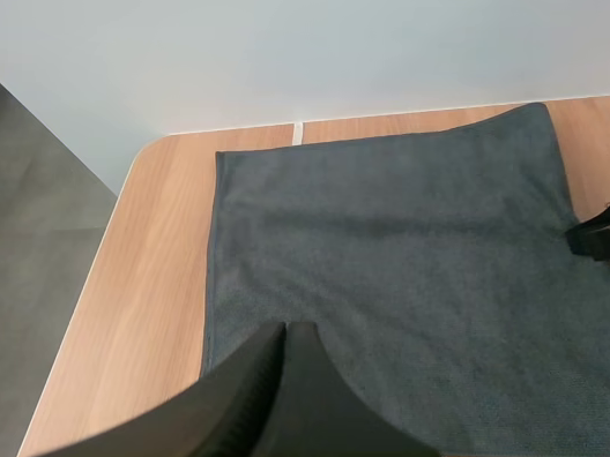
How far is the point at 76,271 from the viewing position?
140.0 centimetres

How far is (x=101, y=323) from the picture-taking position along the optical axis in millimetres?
464

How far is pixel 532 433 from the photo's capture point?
0.319 metres

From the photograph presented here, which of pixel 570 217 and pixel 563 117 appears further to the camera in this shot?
pixel 563 117

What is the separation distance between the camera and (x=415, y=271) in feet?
1.353

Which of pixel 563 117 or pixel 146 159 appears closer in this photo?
pixel 563 117

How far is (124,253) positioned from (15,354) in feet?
3.415

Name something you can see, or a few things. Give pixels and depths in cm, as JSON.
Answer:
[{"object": "table", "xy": [133, 287], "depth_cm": 47.8}, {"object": "whole towel", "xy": [421, 266], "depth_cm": 41.4}]

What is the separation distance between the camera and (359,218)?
459 mm

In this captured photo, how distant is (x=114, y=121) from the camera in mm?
588

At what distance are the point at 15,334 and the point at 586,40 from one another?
4.957 ft

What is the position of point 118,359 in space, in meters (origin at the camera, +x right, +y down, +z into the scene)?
(-0.176, 0.125, 0.437)

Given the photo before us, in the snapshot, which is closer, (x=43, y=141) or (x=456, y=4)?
(x=456, y=4)

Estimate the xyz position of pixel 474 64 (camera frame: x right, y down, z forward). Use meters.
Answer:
(0.179, -0.175, 0.462)

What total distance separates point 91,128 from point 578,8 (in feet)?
1.886

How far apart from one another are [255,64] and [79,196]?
1.300 m

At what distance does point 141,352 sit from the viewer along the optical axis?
0.436 meters

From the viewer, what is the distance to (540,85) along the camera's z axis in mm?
476
